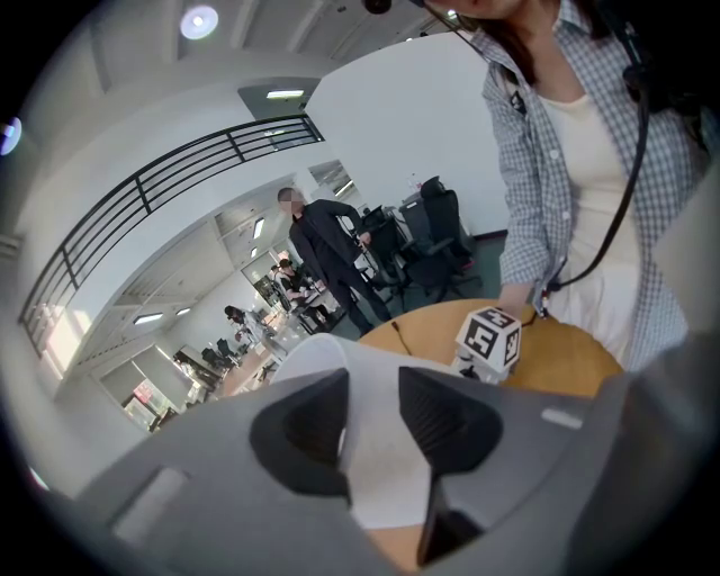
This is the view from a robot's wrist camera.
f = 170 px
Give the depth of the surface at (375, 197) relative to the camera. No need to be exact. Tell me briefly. It's 272 centimetres away.
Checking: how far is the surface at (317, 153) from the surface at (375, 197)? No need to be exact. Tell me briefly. Straight line: 124 centimetres.
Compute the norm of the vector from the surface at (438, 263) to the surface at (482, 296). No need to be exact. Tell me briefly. 56 centimetres
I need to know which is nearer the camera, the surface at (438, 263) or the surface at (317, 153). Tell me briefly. The surface at (438, 263), it seems.
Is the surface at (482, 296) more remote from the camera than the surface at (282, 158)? no
